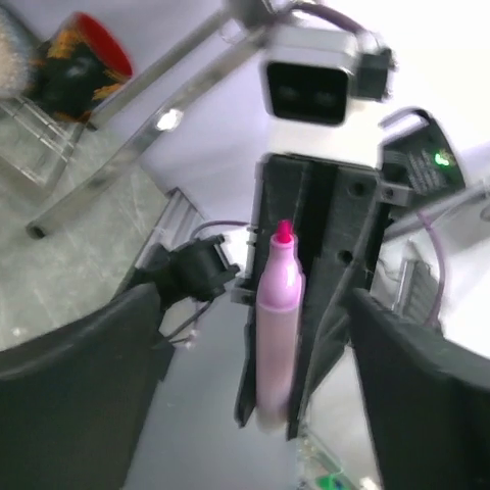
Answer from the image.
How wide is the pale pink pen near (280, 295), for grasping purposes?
15 millimetres
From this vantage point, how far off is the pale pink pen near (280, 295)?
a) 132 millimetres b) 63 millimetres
a) 132 millimetres
